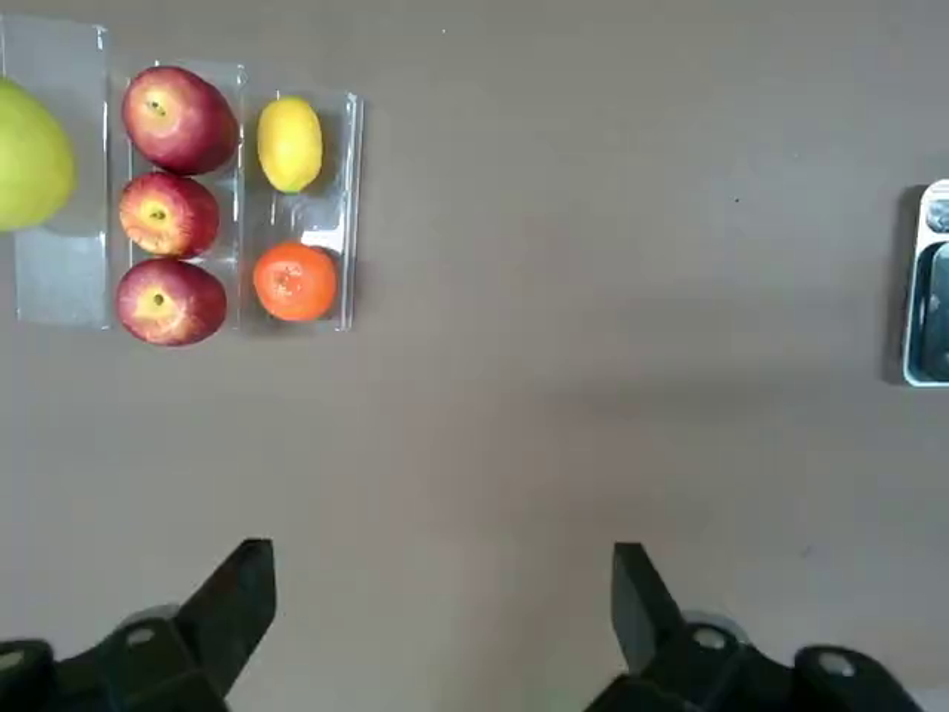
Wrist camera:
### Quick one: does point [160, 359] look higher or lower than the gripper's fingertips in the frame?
higher

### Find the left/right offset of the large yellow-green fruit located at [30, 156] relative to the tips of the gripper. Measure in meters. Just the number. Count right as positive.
-0.300

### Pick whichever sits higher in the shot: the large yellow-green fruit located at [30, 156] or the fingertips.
the large yellow-green fruit located at [30, 156]

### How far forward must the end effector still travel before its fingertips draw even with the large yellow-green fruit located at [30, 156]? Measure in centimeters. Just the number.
25.0

